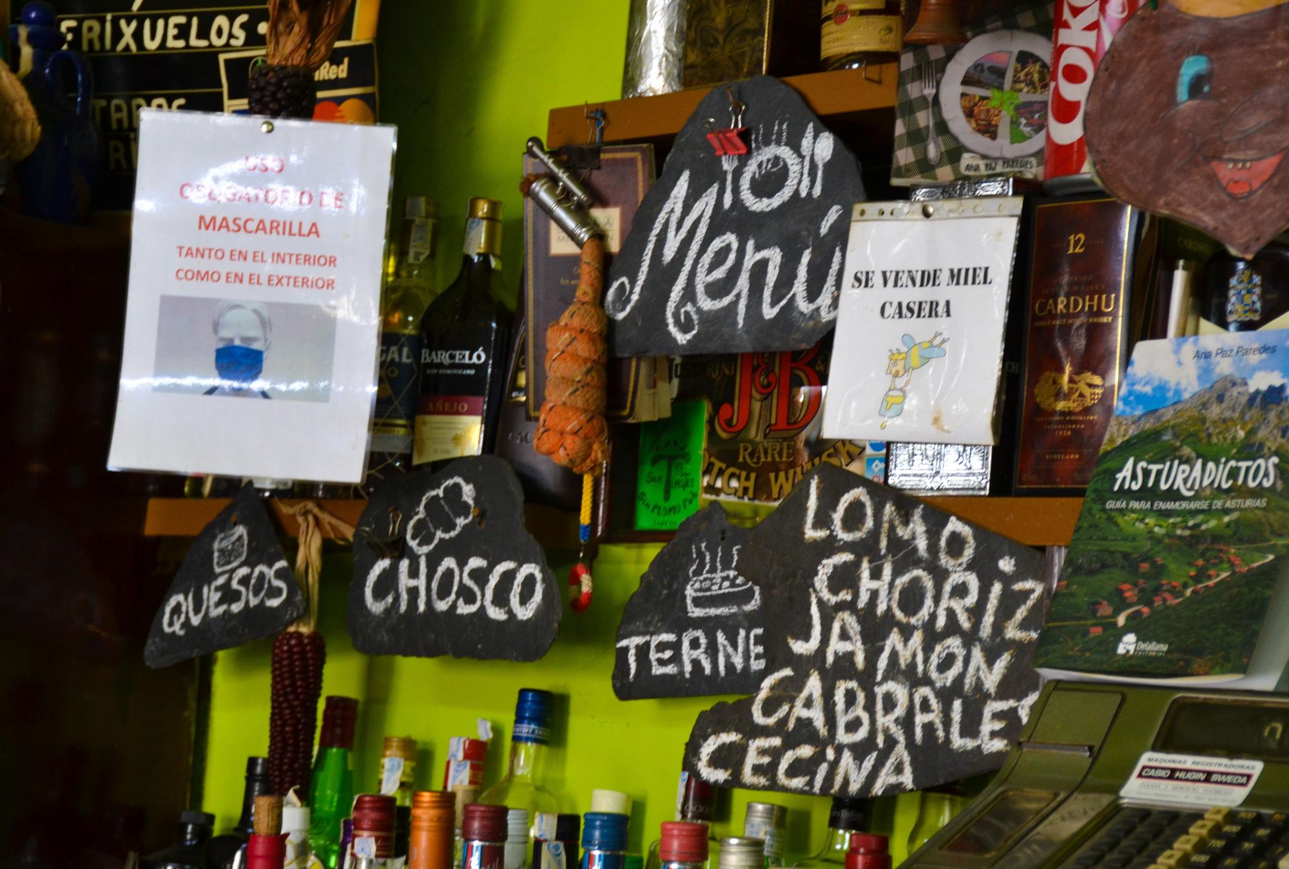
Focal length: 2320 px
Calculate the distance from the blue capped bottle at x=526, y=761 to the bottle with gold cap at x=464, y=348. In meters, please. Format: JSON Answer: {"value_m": 0.37}
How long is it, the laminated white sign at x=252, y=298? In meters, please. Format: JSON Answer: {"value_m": 0.30}
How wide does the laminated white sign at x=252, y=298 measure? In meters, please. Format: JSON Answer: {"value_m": 0.21}
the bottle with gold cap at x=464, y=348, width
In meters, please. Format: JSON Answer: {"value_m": 0.07}
